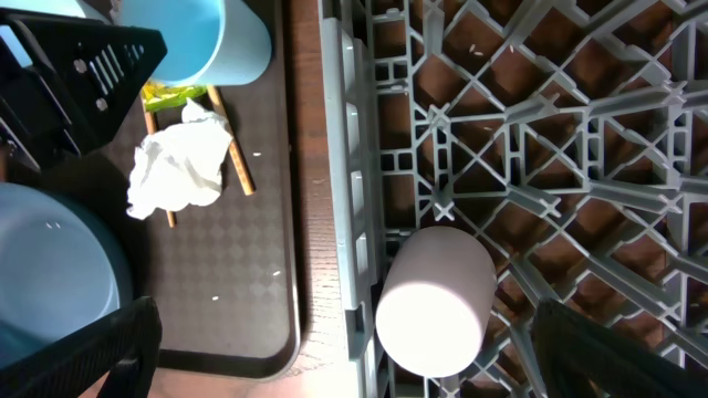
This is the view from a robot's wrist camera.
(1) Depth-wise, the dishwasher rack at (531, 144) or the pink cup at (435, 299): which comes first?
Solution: the pink cup
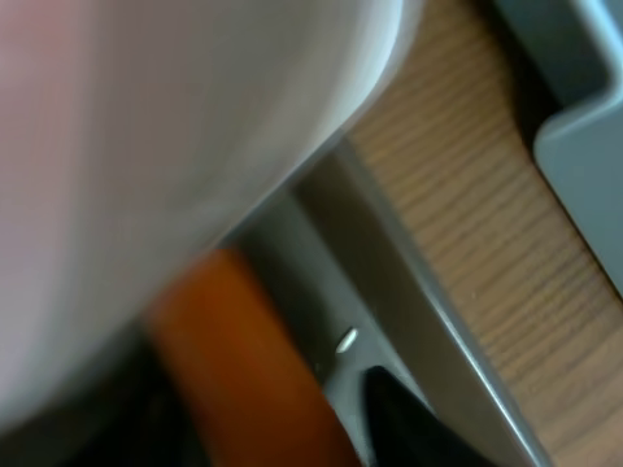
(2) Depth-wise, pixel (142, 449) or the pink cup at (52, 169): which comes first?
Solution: pixel (142, 449)
